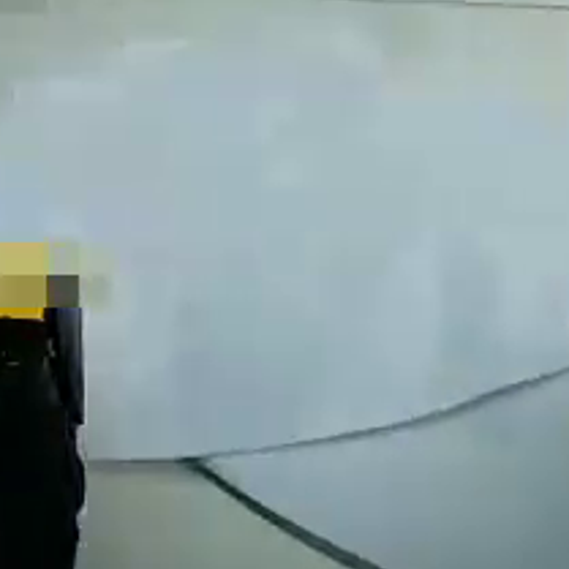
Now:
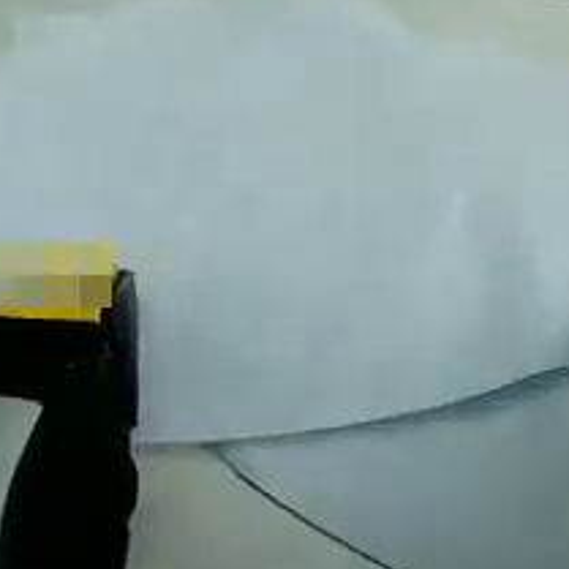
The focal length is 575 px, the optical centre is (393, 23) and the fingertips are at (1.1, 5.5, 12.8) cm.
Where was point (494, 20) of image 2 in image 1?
[466, 41]
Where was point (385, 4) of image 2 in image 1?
[358, 33]
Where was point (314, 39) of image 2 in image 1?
[289, 74]
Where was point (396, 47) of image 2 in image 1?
[369, 76]
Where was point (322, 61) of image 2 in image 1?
[298, 95]
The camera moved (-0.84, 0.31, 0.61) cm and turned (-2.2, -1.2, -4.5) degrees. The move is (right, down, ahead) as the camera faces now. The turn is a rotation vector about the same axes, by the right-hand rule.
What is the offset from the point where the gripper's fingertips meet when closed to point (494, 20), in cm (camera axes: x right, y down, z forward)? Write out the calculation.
Same point in image 1: (466, 41)
Lens distortion: small
Corrected for the turn = (466, 41) rotated by (2.2, 1.2, 4.5) degrees = (477, 25)
Shift in x = 477 - 494 = -17 px
Pixels from centre = 477 - 393 = 84 px
Depth = (focal length * move right - pixels from centre * move ahead) / shift = (575 * (-0.84) - 84 * 0.61) / (-17) = (-483 - 51.24) / (-17) = -534.24 / (-17) = 31.4 cm
Right of the camera = (x - centre x) * depth / focal length = (494 - 393) * 31.4 / 575 = 5.5 cm
Down from the camera = (y - centre y) * depth / focal length = (20 - 23) * 31.4 / 575 = -0.2 cm
From the fingertips = (right, down, depth) - fingertips = (5.5, -0.2, 31.4) - (1.1, 5.5, 12.8) = (4.4, -5.7, 18.6) cm
If I closed now, would that point be between the fingertips? no
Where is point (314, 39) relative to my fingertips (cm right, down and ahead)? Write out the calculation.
Same point in image 1: (289, 74)
Lens distortion: too large to triangulate
Depth: about 28.1 cm
Right of the camera = (x - centre x) * depth / focal length = (314 - 393) * 28.1 / 575 = -3.9 cm
Down from the camera = (y - centre y) * depth / focal length = (39 - 23) * 28.1 / 575 = 0.8 cm
From the fingertips = (right, down, depth) - fingertips = (-3.9, 0.8, 28.1) - (1.1, 5.5, 12.8) = (-5.0, -4.7, 15.3) cm
If I closed now, would that point be between the fingertips? no
